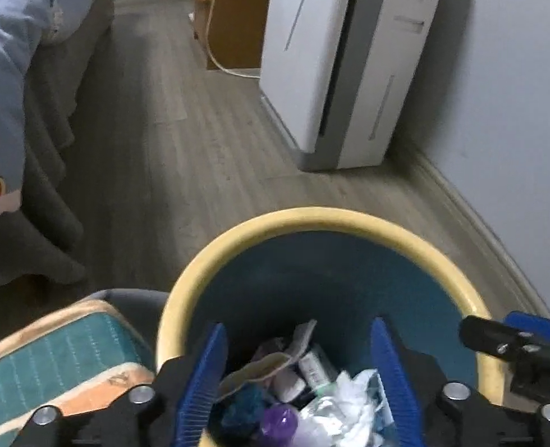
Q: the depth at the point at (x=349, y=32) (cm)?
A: 56.3cm
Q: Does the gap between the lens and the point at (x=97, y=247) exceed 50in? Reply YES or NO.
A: NO
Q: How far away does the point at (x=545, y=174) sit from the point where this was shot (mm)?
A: 472mm
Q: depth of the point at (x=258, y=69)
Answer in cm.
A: 120.5cm
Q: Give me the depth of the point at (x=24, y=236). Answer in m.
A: 0.362m
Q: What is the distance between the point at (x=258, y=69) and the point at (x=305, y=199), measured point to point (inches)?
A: 28.3in
